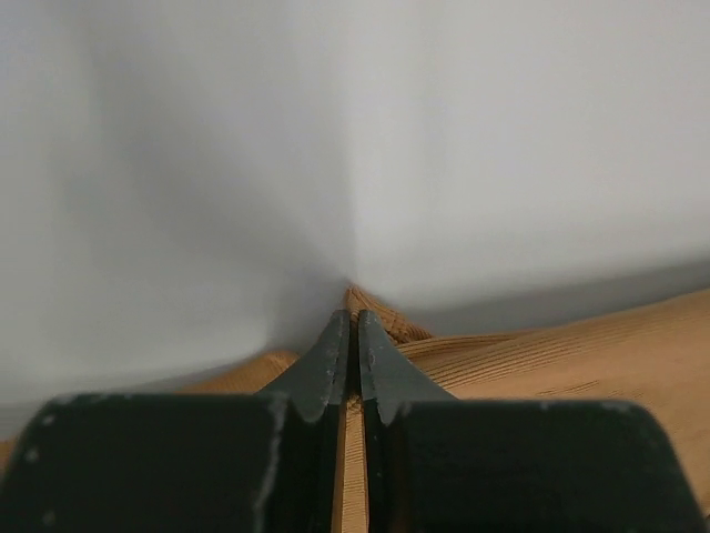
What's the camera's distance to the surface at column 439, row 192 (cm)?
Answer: 15.5
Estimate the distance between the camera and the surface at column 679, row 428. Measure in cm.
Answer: 21.4
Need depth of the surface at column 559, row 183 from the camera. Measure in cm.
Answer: 16.9
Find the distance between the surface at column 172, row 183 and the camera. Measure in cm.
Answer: 12.7
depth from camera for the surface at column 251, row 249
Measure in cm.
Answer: 14.0
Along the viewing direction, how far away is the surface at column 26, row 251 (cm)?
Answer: 12.0
